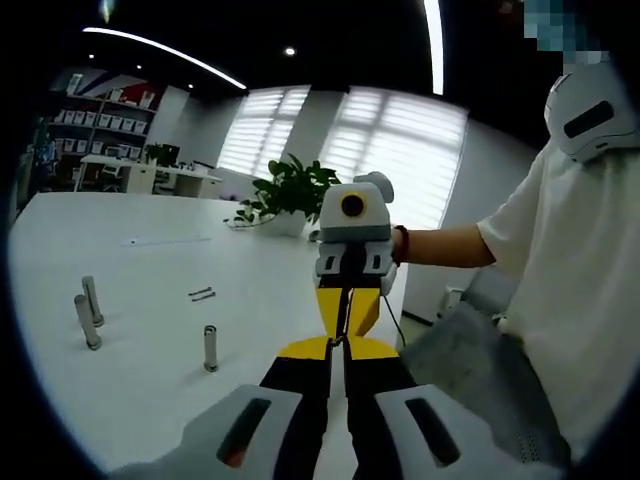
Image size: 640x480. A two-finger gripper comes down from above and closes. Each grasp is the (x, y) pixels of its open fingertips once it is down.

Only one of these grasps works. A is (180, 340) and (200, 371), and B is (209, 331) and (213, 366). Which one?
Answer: B

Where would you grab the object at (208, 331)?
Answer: [[192, 353], [226, 343]]

